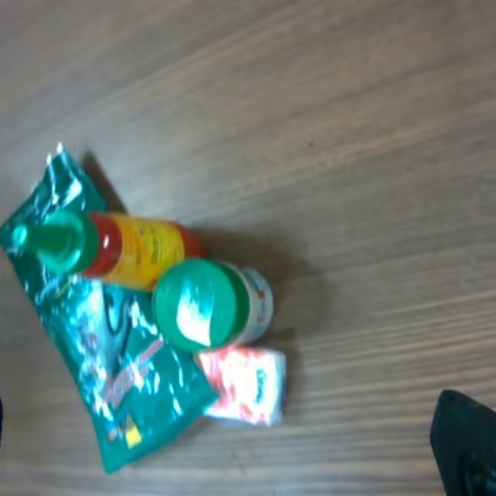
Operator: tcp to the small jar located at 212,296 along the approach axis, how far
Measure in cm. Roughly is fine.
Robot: It's 19 centimetres.
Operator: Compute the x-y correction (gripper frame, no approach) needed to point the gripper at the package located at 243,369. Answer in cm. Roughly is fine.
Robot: Go 2 centimetres right and 16 centimetres down.
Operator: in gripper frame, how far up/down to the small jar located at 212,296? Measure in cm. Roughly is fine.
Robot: Move 9 centimetres down.
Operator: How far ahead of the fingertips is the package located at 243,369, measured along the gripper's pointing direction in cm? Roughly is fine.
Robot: 20 centimetres or so.
